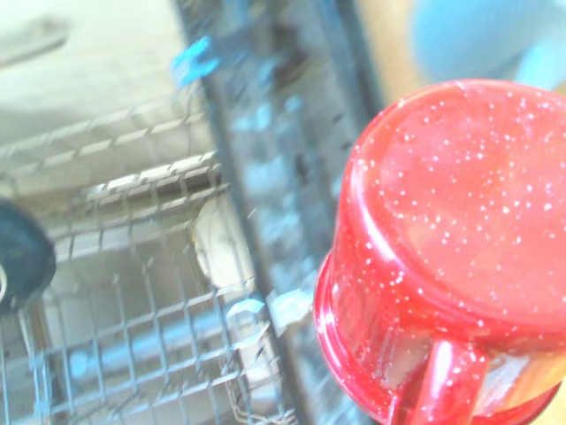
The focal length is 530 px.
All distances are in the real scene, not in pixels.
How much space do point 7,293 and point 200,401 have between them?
0.711 feet

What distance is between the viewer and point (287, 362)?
340mm

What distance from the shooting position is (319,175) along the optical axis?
35.1 cm

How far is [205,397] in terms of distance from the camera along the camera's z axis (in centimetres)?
55.7

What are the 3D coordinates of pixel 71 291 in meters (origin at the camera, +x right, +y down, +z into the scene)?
(-0.238, 0.083, 0.578)

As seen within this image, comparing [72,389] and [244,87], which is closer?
[244,87]

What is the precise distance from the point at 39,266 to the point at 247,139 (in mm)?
278

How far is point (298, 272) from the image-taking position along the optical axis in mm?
348

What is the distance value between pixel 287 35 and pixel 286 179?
0.325 ft

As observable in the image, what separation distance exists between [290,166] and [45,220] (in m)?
0.35

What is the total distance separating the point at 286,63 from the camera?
356mm

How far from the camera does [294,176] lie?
343mm

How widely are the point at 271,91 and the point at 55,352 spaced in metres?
0.38

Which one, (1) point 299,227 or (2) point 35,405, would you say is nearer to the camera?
(1) point 299,227

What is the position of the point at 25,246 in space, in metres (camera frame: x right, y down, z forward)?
(-0.243, 0.028, 0.490)

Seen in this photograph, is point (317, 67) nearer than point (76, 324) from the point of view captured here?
Yes

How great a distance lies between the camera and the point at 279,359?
1.124 ft

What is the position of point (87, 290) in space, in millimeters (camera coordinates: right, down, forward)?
(-221, 82, 582)

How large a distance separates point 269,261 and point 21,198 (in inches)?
11.83

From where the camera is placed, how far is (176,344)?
21.65 inches

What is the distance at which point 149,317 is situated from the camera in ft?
1.80
